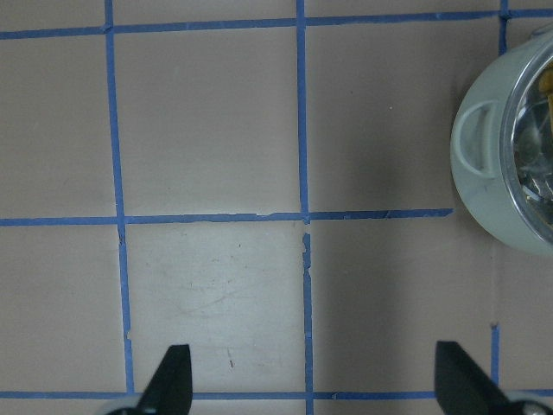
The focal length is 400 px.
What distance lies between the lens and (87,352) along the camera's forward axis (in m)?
0.53

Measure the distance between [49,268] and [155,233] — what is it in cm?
14.8

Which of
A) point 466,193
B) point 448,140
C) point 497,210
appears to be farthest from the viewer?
point 448,140

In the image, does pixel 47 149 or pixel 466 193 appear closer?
pixel 466 193

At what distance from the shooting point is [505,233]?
43.4cm

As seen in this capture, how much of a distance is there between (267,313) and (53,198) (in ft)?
1.02

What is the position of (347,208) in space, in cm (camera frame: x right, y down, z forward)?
(7.9, 0.1, 50.1)

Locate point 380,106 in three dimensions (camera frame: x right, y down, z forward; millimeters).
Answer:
(116, -121, 485)

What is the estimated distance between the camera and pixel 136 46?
1.593 feet

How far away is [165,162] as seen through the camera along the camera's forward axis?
1.647 ft

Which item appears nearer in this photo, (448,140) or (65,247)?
(448,140)

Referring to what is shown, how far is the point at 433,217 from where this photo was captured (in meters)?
0.50

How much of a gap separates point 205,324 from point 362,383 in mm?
218

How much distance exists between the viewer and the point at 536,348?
51.3 centimetres

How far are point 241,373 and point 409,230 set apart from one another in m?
0.28

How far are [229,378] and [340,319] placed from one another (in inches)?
6.52

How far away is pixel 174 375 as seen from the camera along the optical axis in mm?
127

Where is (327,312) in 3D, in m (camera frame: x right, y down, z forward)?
(0.056, 0.134, 0.516)

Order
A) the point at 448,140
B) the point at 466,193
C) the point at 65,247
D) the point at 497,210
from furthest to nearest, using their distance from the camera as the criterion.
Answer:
the point at 65,247, the point at 448,140, the point at 466,193, the point at 497,210

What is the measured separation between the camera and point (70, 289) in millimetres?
524

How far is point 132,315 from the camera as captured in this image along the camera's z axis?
0.53 meters

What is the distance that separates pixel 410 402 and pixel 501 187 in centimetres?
30.8

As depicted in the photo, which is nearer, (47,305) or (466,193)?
(466,193)
